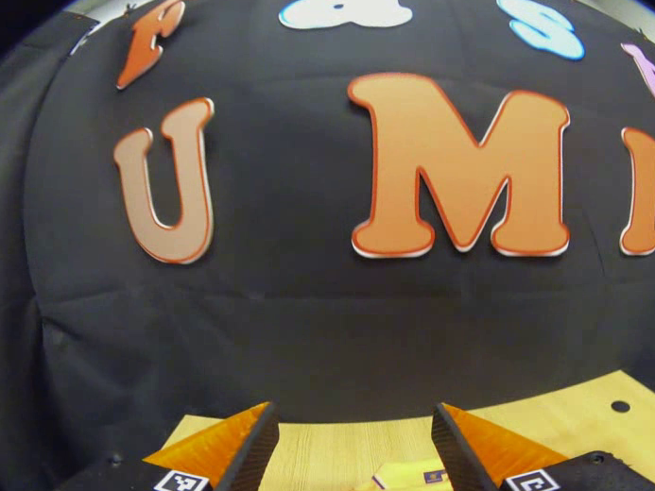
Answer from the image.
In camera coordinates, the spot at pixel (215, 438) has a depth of 9.6 cm.
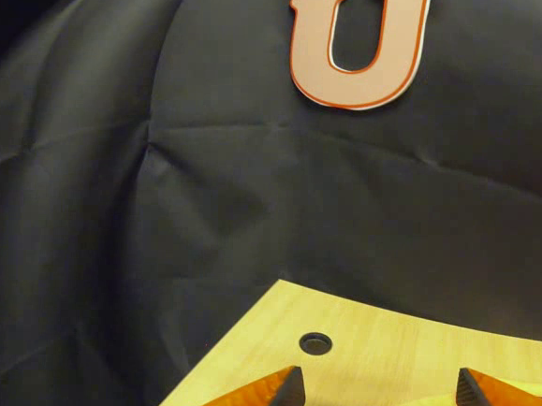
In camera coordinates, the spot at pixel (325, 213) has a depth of 53.9 cm.
